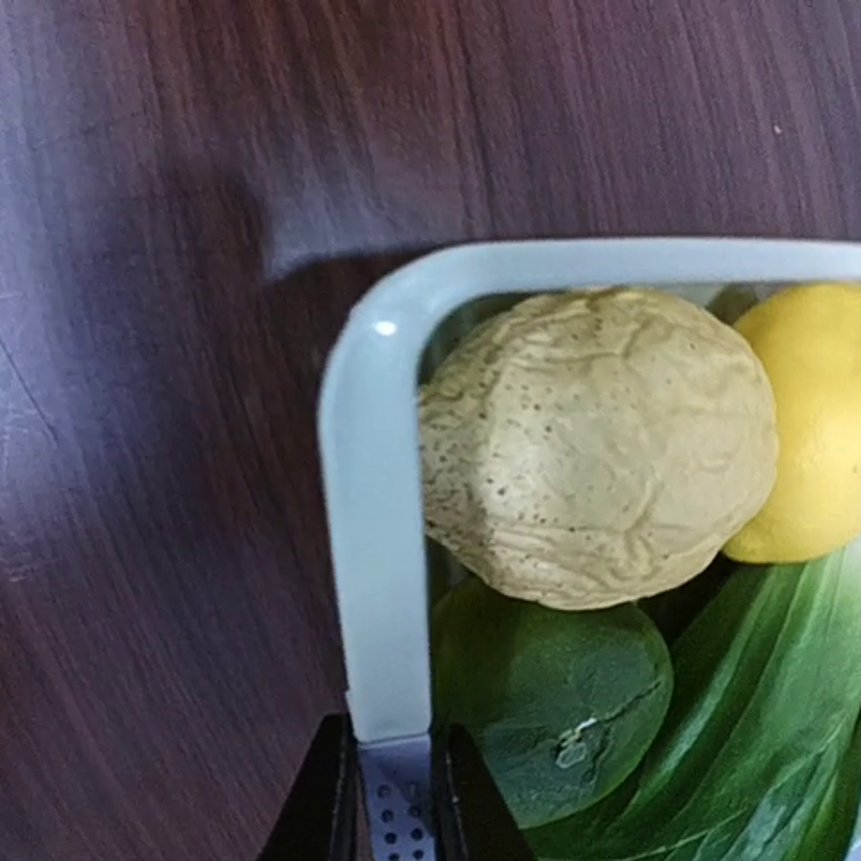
**Question:** Which way should the gripper drift, right or left, to bump into the food at (596,449)?
**Answer:** right

**Question:** Nudging the food at (596,449) so it sits further from the image's vertical centre line means moving it which way, right or left?
**Answer:** right

